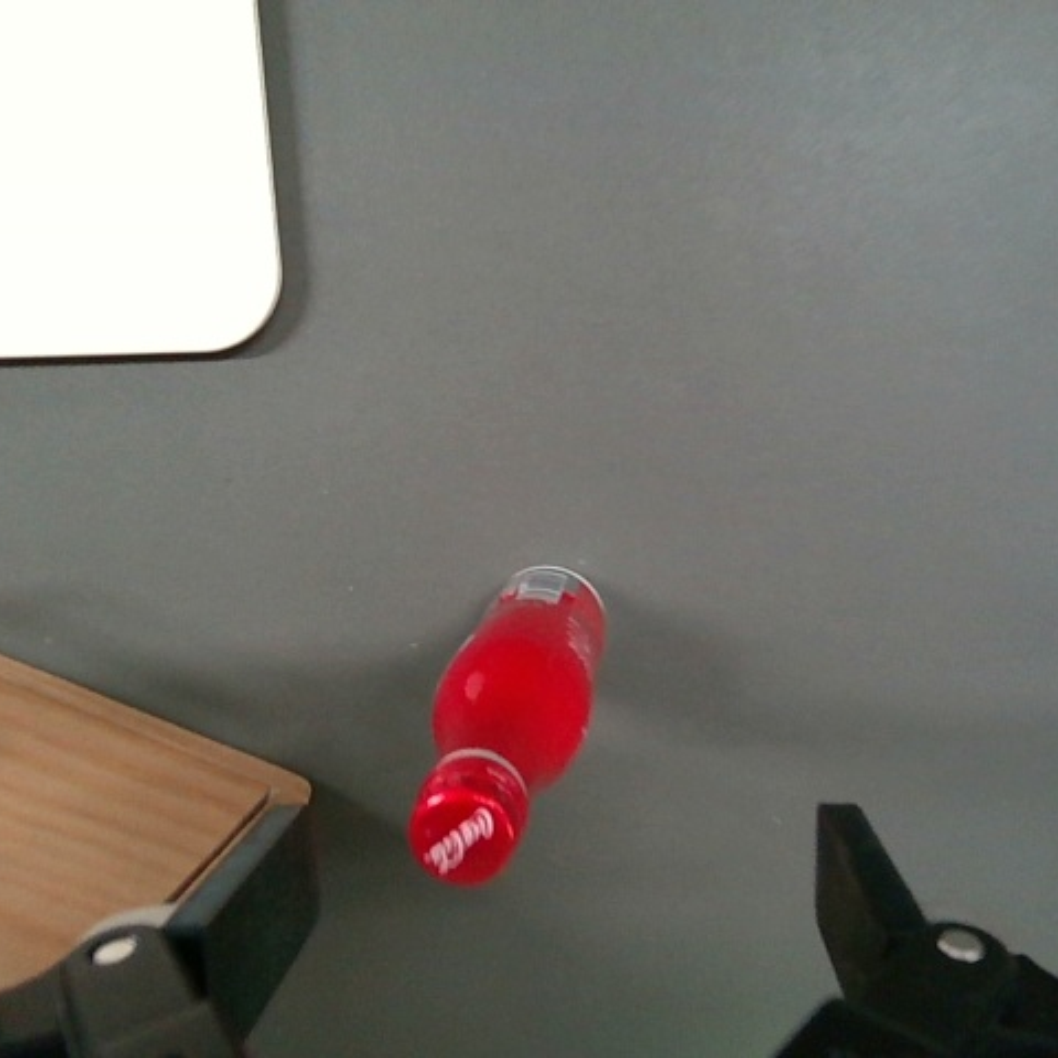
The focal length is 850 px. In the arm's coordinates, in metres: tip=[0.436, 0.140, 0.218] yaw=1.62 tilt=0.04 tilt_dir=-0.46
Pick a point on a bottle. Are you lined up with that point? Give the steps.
Bottle: pixel (514, 695)
Spot straight below the gripper: (599, 566)
Offset right in the picture ≈ -0.022 m
Offset up in the picture ≈ -0.014 m
Picture right, in the arm's axes = (cos(yaw), sin(yaw)) = (cos(1.62), sin(1.62)) = (-0.049, 0.999)
Picture up, in the arm's axes = (-sin(yaw), cos(yaw)) = (-0.999, -0.049)
Move = offset right * picture right + offset up * picture up = -0.022 * (-0.049, 0.999) + (-0.014) * (-0.999, -0.049) = (0.015, -0.021) m
New position = tip + move = (0.436, 0.140) + (0.015, -0.021) = (0.451, 0.119) m
Length of the move = sqrt(0.015^2 + (-0.021)^2) = 0.026 m
Lined up (within 0.02 m)? 0.026 >= 0.02, so no
